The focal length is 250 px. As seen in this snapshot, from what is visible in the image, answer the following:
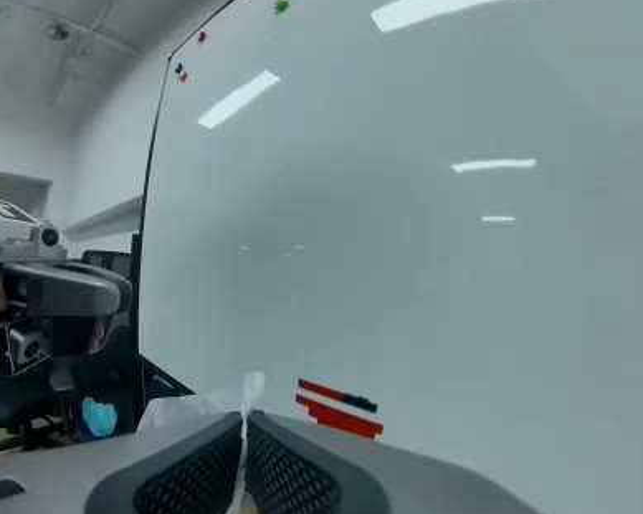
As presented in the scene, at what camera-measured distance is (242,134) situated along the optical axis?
1.216 feet

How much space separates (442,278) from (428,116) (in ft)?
0.52

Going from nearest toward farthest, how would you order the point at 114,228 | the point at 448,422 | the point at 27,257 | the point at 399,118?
the point at 27,257 → the point at 448,422 → the point at 399,118 → the point at 114,228

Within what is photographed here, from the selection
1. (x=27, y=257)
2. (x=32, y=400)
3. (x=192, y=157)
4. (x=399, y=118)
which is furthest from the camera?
(x=32, y=400)

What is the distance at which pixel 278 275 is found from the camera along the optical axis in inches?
12.17

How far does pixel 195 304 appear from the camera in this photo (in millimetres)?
384

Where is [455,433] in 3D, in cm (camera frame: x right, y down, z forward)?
(13.2, 15.3, 19.4)

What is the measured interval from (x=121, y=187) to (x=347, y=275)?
1.80m

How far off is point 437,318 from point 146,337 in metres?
0.58

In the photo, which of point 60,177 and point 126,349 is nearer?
point 126,349

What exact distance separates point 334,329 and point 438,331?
0.10 meters

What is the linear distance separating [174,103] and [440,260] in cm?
66.1

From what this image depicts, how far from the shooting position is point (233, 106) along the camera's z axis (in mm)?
389

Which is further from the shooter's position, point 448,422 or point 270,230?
point 270,230

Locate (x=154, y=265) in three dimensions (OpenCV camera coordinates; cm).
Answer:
(-36.5, 1.0, 47.2)

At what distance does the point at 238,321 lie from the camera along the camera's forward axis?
33.2 centimetres

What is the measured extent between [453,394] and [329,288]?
159 mm

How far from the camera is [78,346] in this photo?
139 mm

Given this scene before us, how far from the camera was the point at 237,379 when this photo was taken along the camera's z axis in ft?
1.06

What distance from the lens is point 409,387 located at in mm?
222

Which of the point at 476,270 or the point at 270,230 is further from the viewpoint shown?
the point at 270,230

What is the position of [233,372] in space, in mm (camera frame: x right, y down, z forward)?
(-124, 171, 326)

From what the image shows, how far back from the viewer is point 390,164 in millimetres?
259
